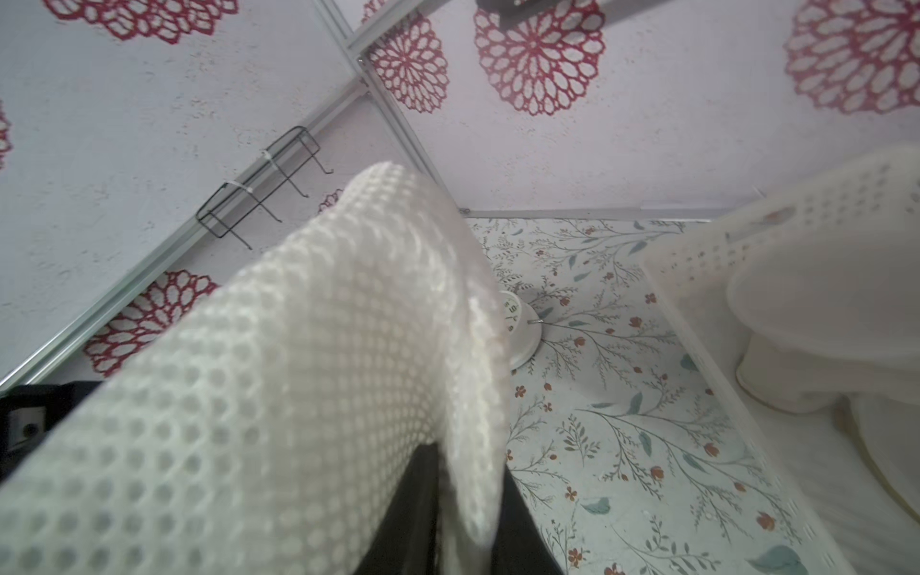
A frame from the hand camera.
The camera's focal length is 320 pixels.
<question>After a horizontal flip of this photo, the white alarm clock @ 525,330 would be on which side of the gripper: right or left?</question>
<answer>left</answer>
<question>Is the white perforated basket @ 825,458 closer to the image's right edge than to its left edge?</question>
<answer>yes</answer>
